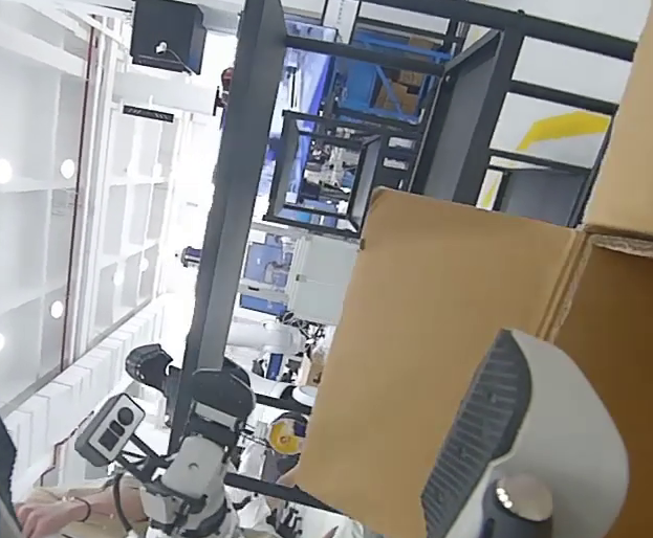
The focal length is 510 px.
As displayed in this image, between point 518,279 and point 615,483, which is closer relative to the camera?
point 615,483

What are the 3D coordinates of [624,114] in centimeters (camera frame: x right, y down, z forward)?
(14.1, -7.2, 26.3)

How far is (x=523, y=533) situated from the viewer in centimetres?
7.1

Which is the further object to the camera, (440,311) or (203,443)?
(203,443)

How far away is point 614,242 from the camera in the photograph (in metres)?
0.256

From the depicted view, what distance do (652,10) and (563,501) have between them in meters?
0.265

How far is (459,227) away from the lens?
0.996 feet

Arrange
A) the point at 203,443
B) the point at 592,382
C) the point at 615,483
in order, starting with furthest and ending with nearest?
the point at 203,443, the point at 592,382, the point at 615,483

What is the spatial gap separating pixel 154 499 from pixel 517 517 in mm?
405

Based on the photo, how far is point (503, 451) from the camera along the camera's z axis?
0.080 meters

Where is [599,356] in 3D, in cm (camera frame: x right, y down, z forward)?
(14.7, 5.0, 29.0)

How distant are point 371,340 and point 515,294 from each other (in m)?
0.087

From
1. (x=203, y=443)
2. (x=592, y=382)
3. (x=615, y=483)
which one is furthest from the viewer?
(x=203, y=443)

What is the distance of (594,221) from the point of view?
26.9cm

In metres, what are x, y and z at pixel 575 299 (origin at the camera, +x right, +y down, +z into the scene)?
(0.131, 0.019, 0.286)

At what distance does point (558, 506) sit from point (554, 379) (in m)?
0.020

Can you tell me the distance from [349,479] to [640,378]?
17.9cm

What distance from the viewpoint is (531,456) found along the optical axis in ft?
0.257

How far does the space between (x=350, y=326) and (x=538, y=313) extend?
0.352 ft

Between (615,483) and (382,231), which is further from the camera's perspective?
(382,231)

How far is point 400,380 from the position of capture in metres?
0.317

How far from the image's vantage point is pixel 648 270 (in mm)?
280

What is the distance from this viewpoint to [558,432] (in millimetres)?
80
